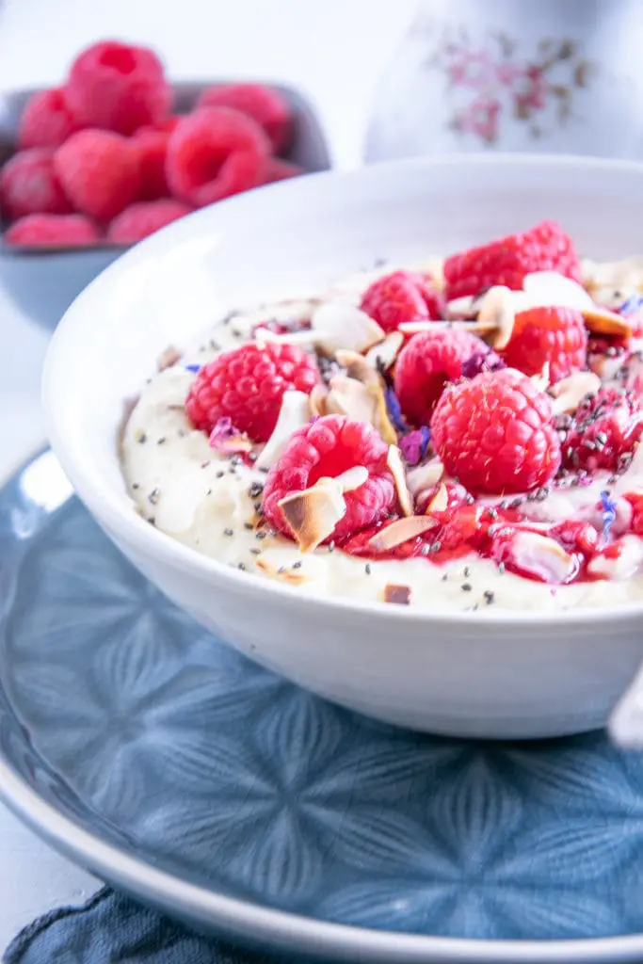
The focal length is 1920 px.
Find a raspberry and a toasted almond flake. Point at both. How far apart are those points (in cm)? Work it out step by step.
Raspberry: at (511, 260), depth ≈ 31.4 cm
Toasted almond flake: at (446, 326), depth ≈ 30.1 cm
Gap in the image plane ≈ 1.6 cm
Depth gap = 31.4 − 30.1 = 1.3 cm
Straight-line distance = √(gap in the image plane² + depth gap²) = √(1.6² + 1.3²) = 2.1 cm
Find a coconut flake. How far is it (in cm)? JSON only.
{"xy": [373, 391], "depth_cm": 29.3}
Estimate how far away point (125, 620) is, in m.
0.293
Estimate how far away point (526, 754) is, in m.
0.265
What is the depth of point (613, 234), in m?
0.340
